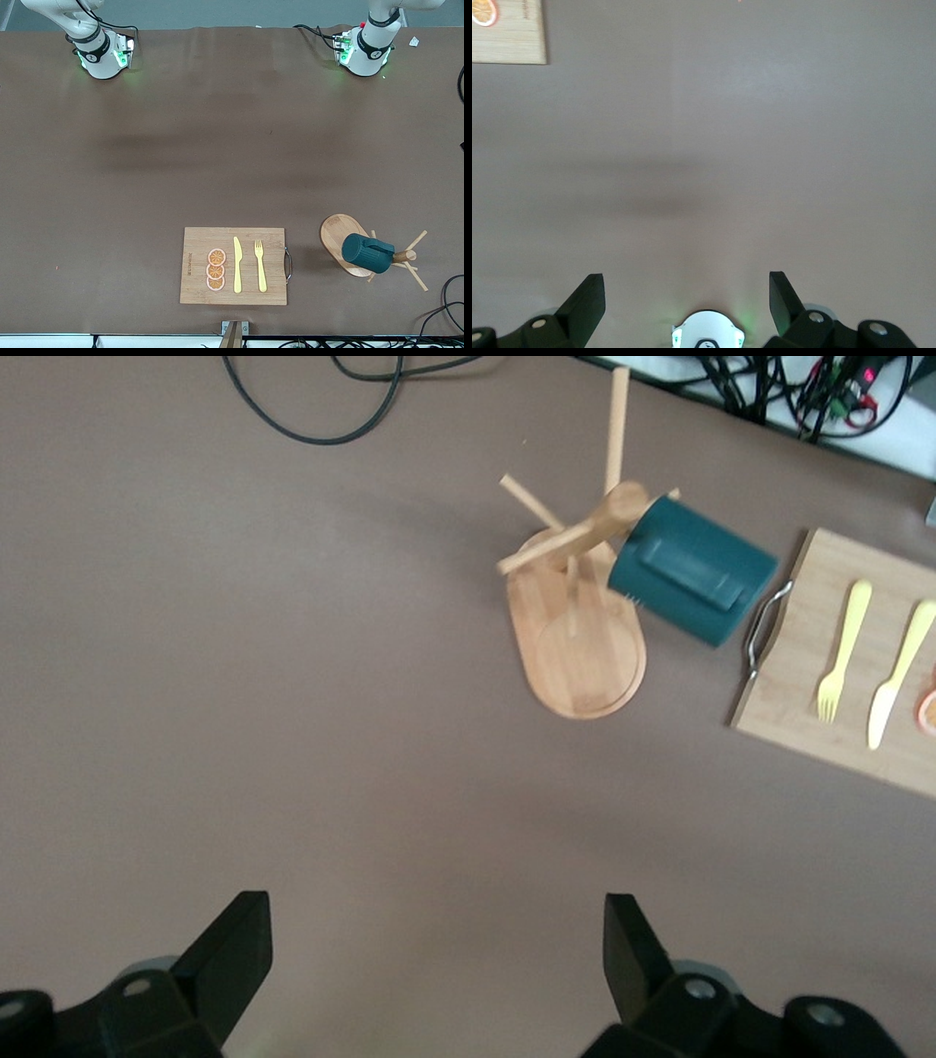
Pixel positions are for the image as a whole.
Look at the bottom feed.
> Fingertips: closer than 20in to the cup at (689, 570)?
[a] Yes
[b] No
a
